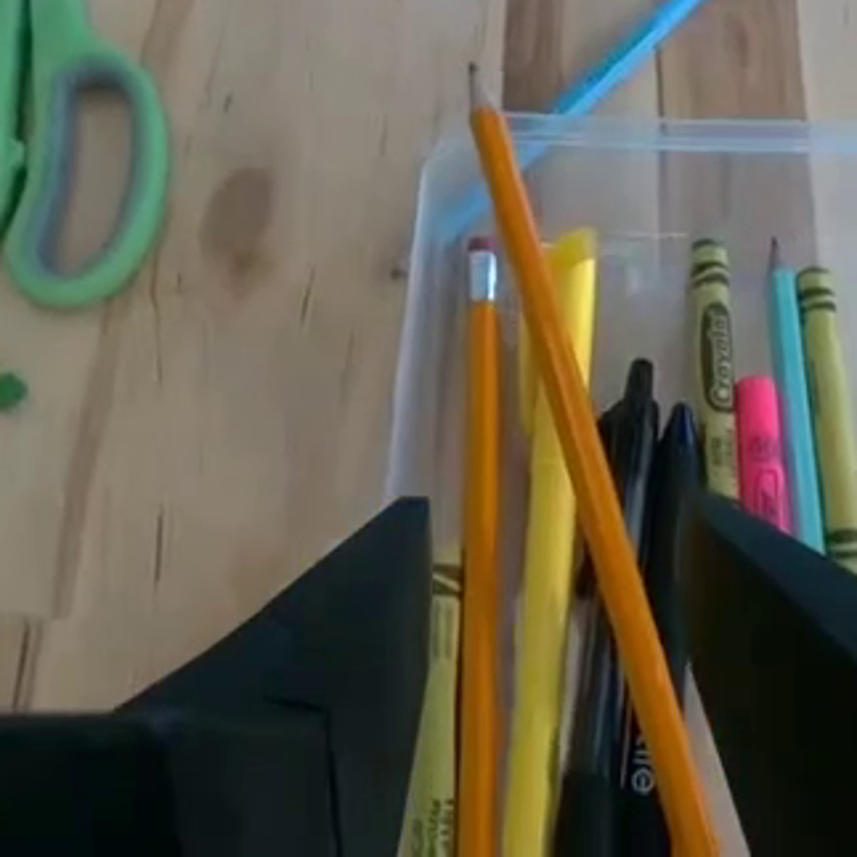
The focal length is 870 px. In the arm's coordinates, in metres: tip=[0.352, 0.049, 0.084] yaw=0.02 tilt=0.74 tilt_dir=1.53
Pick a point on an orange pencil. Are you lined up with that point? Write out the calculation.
Orange pencil: pixel (481, 699)
Going straight down, the gripper lands at: (502, 606)
Offset right in the image ≈ -0.004 m
Offset up in the image ≈ -0.019 m
Image right, in the arm's axes = (cos(yaw), sin(yaw)) = (cos(0.02), sin(0.02)) = (1.000, 0.020)
Image up, in the arm's axes = (-sin(yaw), cos(yaw)) = (-0.020, 1.000)
Move = offset right × image right + offset up × image up = -0.004 × (1.000, 0.020) + (-0.019) × (-0.020, 1.000) = (-0.004, -0.019) m
Target = tip + move = (0.352, 0.049) + (-0.004, -0.019) = (0.348, 0.030) m
Length of the move = √((-0.004)² + (-0.019)²) = 0.019 m
Lined up (within 0.02 m)? 0.019 < 0.02, so yes
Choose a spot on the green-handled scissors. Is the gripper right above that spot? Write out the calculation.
Green-handled scissors: pixel (33, 57)
Going straight down, the gripper lands at: (502, 606)
Offset right in the image ≈ -0.120 m
Offset up in the image ≈ 0.136 m
Image right, in the arm's axes = (cos(yaw), sin(yaw)) = (cos(0.02), sin(0.02)) = (1.000, 0.020)
Image up, in the arm's axes = (-sin(yaw), cos(yaw)) = (-0.020, 1.000)
Move = offset right × image right + offset up × image up = -0.120 × (1.000, 0.020) + 0.136 × (-0.020, 1.000) = (-0.123, 0.134) m
Target = tip + move = (0.352, 0.049) + (-0.123, 0.134) = (0.229, 0.183) m
Length of the move = √((-0.123)² + 0.134²) = 0.182 m
Lined up (within 0.02 m)? 0.182 ≥ 0.02, so no
